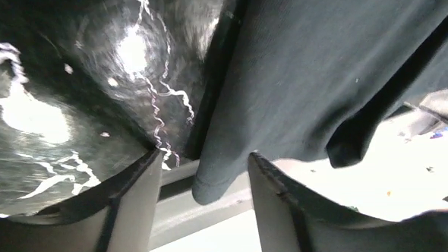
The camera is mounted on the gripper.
The black t-shirt at (327,46) sits 0.077 m from the gripper's fingertips.
